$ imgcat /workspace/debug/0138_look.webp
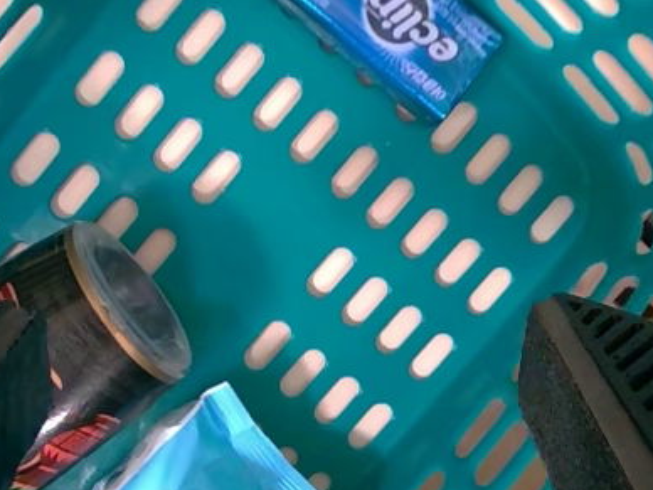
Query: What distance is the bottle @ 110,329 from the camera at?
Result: 0.183 m
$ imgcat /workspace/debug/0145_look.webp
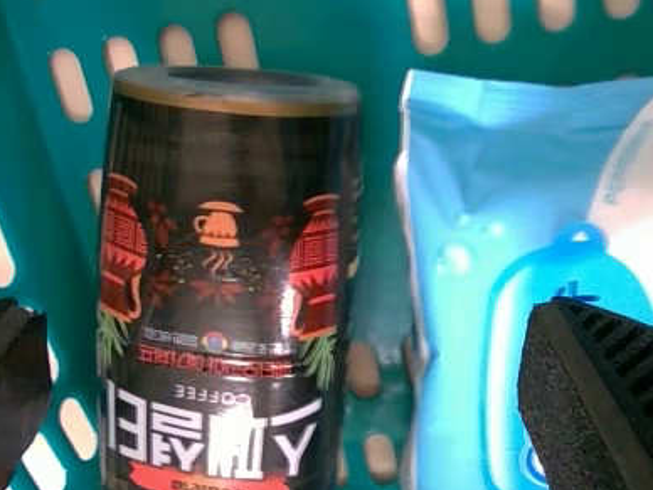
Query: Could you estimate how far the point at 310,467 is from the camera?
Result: 0.164 m
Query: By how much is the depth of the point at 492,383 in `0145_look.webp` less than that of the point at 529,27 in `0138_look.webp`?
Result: 0.056 m
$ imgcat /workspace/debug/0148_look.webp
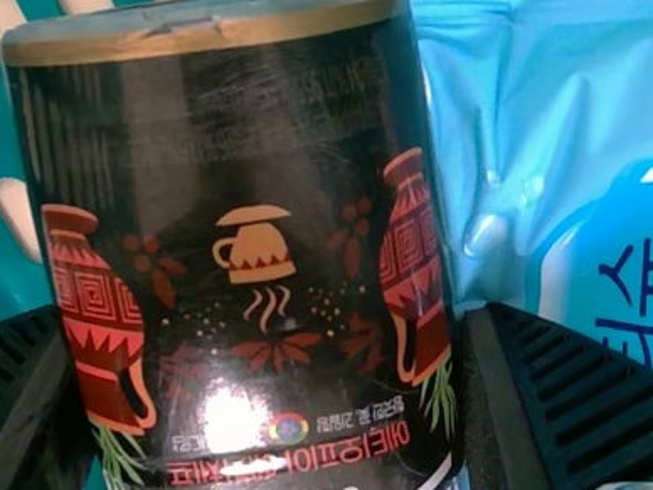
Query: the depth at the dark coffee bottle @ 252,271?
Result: 0.086 m
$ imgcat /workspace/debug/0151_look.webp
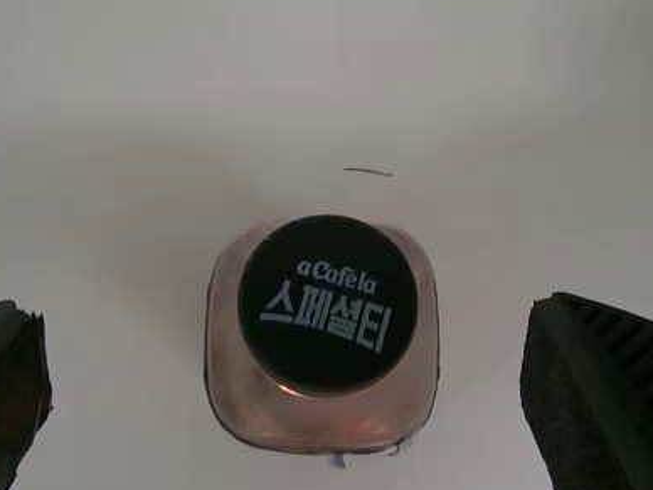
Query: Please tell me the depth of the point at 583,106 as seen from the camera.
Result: 0.335 m
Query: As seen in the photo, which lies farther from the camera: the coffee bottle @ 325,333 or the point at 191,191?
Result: the point at 191,191
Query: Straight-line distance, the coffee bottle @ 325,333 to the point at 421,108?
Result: 0.220 m
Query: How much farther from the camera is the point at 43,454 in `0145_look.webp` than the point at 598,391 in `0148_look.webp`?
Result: 0.100 m
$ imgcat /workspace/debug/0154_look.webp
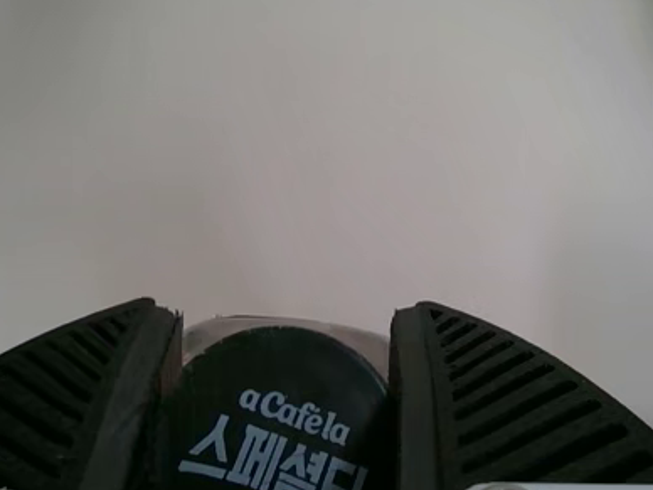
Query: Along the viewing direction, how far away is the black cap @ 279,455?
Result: 0.099 m
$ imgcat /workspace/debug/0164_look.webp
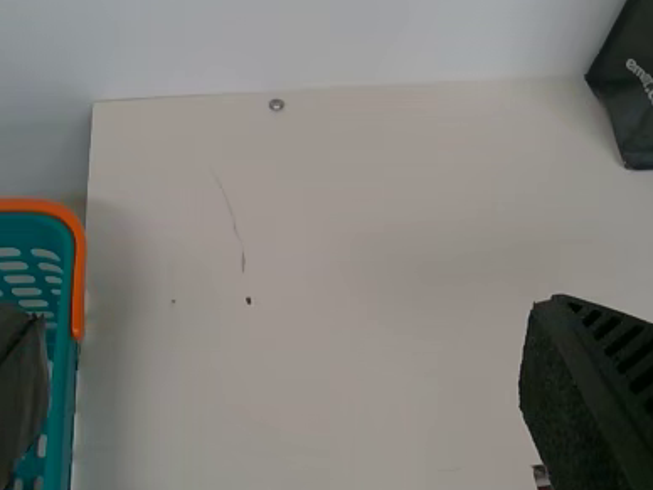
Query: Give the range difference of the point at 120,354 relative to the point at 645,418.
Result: 0.399 m
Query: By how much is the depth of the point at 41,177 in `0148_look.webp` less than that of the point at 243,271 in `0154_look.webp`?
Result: 0.193 m
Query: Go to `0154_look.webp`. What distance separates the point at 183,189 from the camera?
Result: 0.296 m
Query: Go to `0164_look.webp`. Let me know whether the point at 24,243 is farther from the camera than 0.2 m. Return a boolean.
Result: true
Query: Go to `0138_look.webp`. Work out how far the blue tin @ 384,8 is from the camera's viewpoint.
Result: 0.219 m
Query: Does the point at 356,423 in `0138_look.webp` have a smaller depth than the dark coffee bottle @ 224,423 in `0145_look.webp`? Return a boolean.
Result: false
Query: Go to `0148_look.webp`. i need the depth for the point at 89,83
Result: 0.082 m
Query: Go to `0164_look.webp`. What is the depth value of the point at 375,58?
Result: 0.613 m
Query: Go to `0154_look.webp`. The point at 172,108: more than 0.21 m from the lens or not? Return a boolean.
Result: true
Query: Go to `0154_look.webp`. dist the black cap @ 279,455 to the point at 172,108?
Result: 0.241 m
